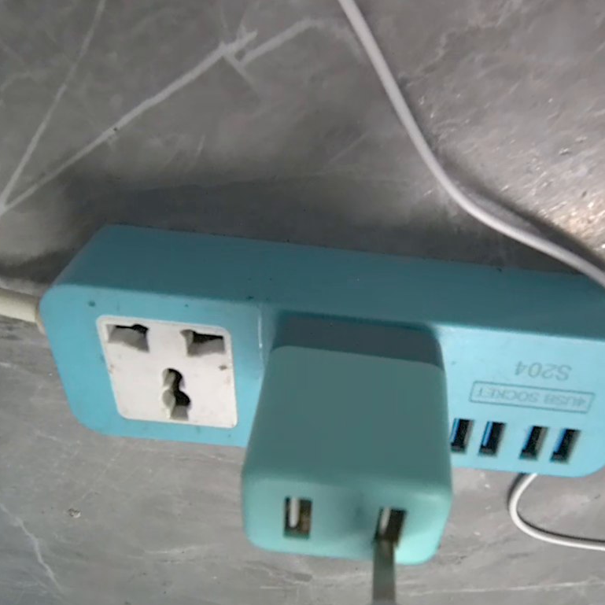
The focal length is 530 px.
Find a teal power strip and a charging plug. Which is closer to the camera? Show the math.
Teal power strip: pixel (544, 355), depth ≈ 13.6 cm
Charging plug: pixel (349, 461), depth ≈ 10.0 cm
Compare the depths: 10.0 < 13.6
Closer to the camera: charging plug
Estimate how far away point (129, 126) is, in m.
0.136
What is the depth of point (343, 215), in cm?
14.8
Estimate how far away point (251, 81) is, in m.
0.129
